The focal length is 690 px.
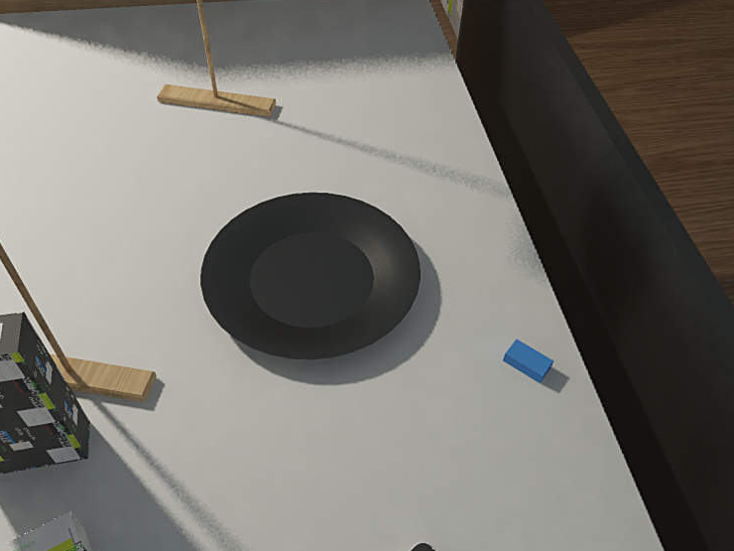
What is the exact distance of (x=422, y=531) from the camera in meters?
0.587

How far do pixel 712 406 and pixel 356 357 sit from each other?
0.336 meters

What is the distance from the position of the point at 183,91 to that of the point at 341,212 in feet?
1.059

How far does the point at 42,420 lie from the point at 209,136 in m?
0.470

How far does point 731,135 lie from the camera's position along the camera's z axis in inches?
83.79

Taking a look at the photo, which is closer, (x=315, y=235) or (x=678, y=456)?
(x=678, y=456)

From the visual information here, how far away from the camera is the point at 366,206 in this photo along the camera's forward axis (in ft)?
2.661

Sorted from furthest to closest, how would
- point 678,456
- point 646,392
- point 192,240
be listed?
point 192,240 > point 646,392 > point 678,456

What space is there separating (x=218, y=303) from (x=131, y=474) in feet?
0.619

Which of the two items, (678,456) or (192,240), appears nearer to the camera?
(678,456)

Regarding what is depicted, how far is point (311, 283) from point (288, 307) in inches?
1.60

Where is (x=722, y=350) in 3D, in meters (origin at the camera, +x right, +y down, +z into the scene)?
(0.310, 0.066, 0.596)

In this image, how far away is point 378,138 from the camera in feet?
3.029

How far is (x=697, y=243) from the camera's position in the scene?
1.827 meters

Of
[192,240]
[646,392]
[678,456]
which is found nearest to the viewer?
[678,456]

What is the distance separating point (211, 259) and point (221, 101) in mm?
293

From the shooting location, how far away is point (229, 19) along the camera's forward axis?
110.4cm

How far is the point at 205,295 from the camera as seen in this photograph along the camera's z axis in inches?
28.35

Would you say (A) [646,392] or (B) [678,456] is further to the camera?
(A) [646,392]

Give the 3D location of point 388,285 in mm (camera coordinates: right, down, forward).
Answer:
(23, 11, 748)

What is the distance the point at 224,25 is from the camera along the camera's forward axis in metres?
1.093

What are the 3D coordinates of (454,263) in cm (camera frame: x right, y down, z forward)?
(10.0, -1.4, 78.4)

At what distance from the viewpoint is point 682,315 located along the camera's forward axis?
65.1 cm
